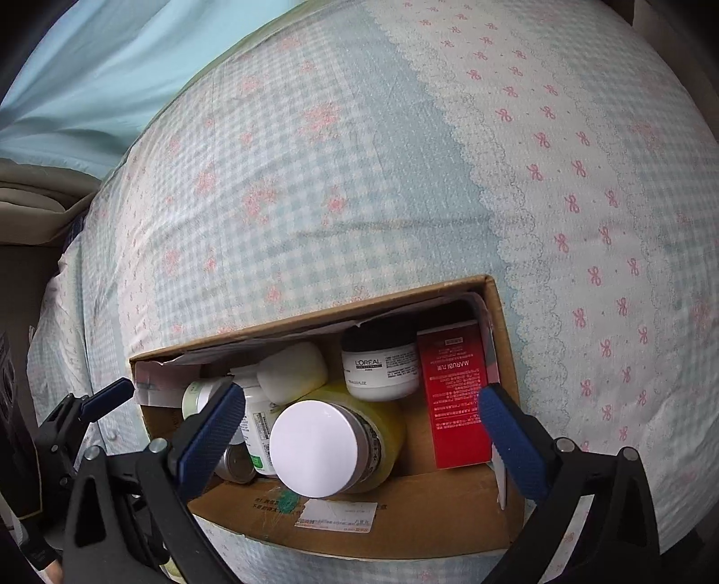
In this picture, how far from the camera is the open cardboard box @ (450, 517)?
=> Approximately 0.141 m.
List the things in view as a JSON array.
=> ["open cardboard box", "large jar", "L'Oréal jar", "carton", "bottles and containers", "patterned bedding", "gripper jaws"]
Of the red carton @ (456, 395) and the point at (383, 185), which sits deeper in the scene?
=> That's the point at (383, 185).
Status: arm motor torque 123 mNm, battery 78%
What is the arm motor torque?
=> 123 mNm
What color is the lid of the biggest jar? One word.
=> White
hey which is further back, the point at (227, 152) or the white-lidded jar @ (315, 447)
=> The point at (227, 152), I'd say.
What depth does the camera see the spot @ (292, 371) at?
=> 0.207 m, roughly.
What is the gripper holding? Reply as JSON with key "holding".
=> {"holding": null}
